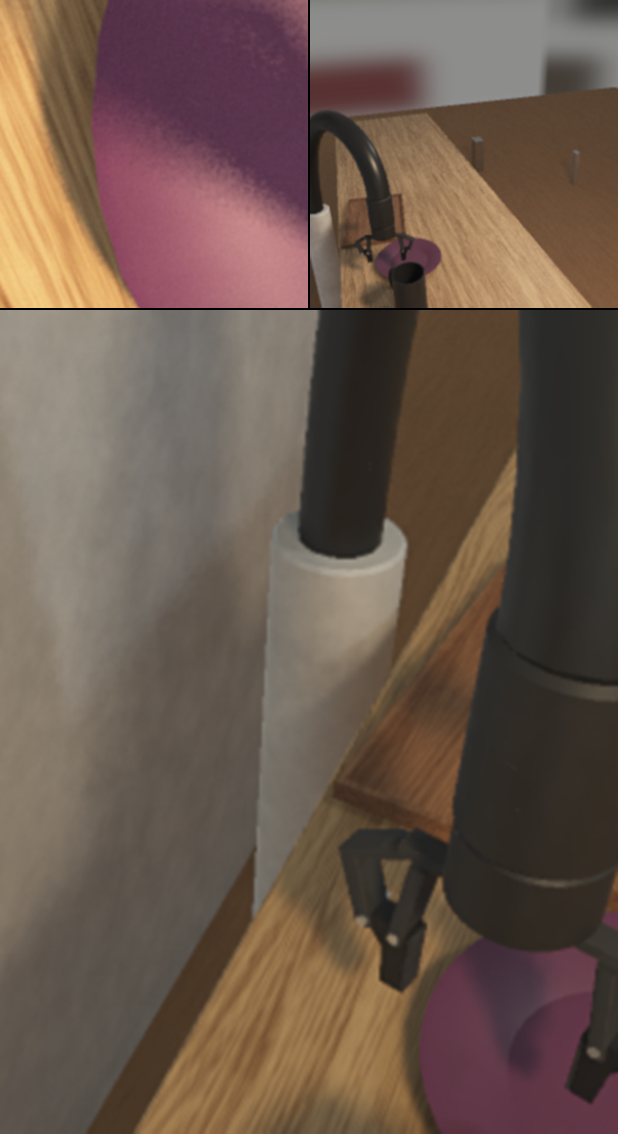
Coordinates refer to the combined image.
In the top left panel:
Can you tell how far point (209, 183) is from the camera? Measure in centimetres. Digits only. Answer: 13.8
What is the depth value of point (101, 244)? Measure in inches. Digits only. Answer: 6.2
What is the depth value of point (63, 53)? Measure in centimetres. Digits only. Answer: 14.4
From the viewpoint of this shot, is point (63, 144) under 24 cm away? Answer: Yep.
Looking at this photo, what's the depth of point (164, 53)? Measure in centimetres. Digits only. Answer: 12.7
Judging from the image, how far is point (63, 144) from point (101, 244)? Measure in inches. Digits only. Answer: 0.9
